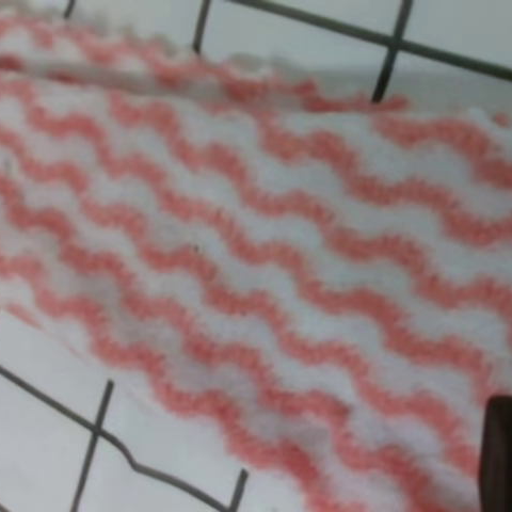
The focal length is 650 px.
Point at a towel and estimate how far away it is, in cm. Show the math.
Location: (323, 272)
Edges: (267, 472), (347, 97)
Apparent size = √((347 − 267)² + (472 − 97)²) = 383 px
Actual size ≈ 8.6 cm
Depth = focal length × actual size ÷ apparent size = 650 × 8.6 ÷ 383 = 14.6 cm
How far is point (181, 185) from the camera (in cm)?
15.7
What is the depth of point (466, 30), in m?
0.134
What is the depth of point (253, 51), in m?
0.153
